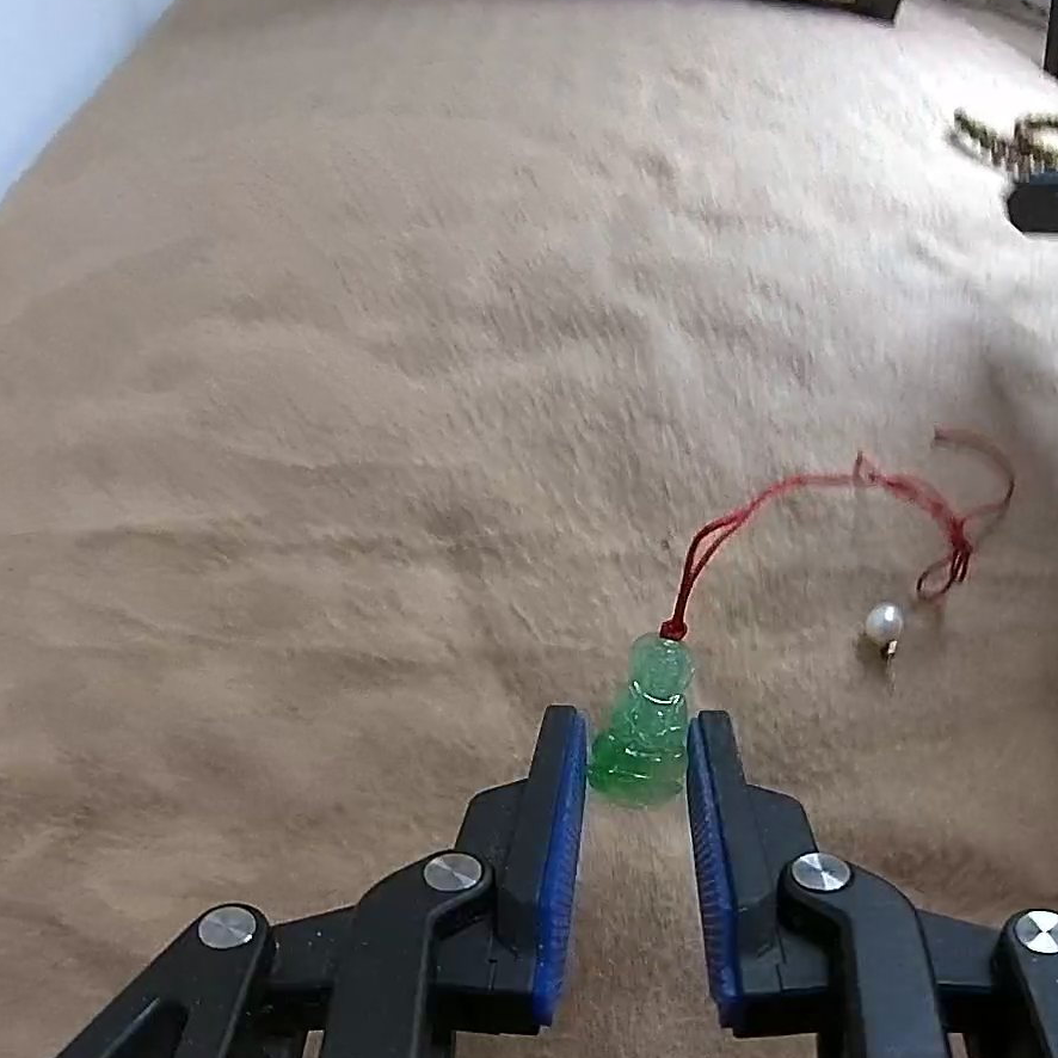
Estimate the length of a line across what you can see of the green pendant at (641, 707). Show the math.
True size ≈ 2.9 cm
Edges: (633, 805), (648, 636)
Apparent size = √((648 - 633)² + (805 - 636)²) = 170 px
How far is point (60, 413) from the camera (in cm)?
17.3
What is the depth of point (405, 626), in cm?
15.4
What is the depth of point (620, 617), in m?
0.158
